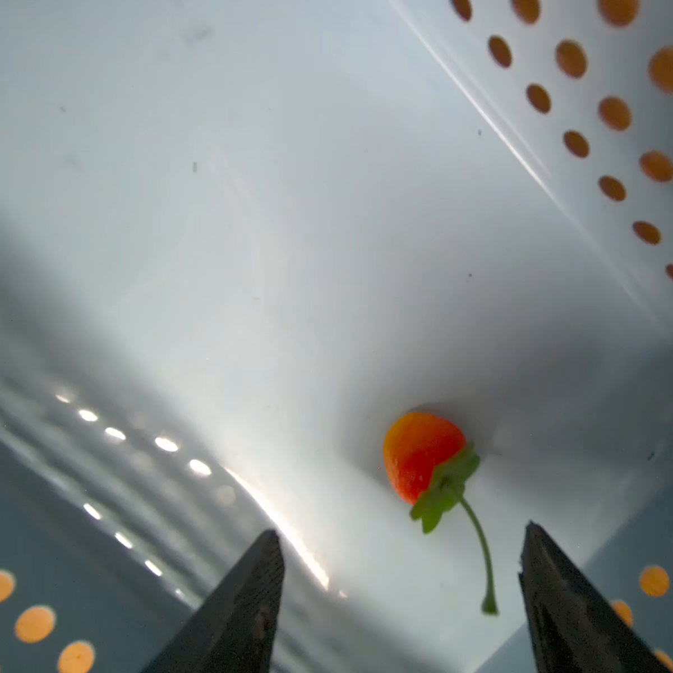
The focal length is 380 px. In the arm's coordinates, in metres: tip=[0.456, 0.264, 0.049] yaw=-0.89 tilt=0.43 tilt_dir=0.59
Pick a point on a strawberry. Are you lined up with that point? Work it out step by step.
Strawberry: at (428, 456)
Going straight down, the gripper lands at: (386, 492)
Offset right in the image: about 0.014 m
Offset up in the image: about 0.014 m
Image right, in the arm's axes = (cos(yaw), sin(yaw)) = (cos(-0.89), sin(-0.89)) = (0.629, -0.777)
Image up, in the arm's axes = (-sin(yaw), cos(yaw)) = (0.777, 0.629)
Move = offset right * image right + offset up * image up = 0.014 * (0.629, -0.777) + 0.014 * (0.777, 0.629) = (0.020, -0.002) m
Goal = tip + move = (0.456, 0.264) + (0.020, -0.002) = (0.476, 0.262) m
Distance to move = sqrt(0.020^2 + (-0.002)^2) = 0.02010 m
Lined up (within 0.02 m)? 0.02010 >= 0.02, so no
